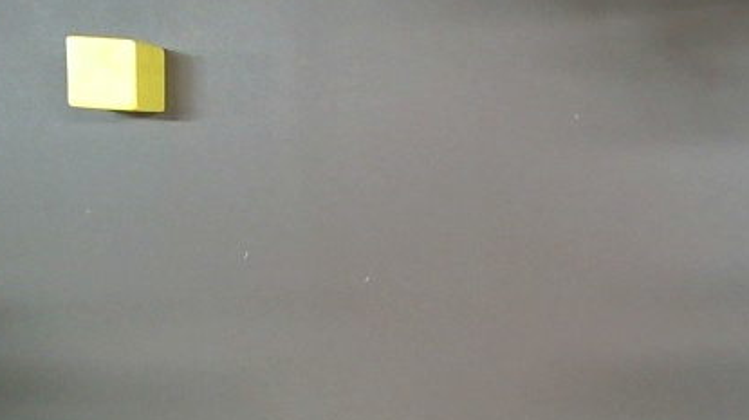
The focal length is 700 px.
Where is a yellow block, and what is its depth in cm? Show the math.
Position in the image: (112, 71)
Edges: (115, 38), (115, 109)
Size in the image = 109 - 38 = 71 px
Actual size ≈ 4.8 cm
Depth = focal length * actual size / size in the image = 700 * 4.8 / 71 = 47.3 cm
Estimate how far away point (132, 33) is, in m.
0.53
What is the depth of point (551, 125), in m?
0.54
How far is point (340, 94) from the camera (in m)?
0.53
